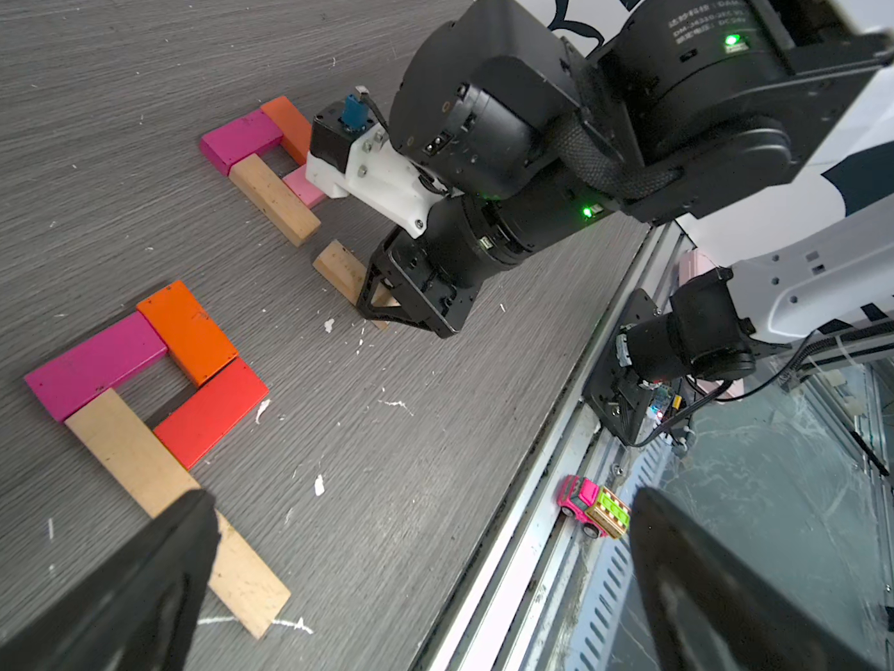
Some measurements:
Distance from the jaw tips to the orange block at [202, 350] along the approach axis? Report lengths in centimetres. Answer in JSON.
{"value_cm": 15.8}
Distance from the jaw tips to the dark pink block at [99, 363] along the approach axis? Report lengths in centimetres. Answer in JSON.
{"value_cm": 13.1}
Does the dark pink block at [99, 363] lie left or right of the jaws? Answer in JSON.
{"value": "left"}
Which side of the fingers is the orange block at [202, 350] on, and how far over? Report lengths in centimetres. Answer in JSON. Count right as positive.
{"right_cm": -13.2}
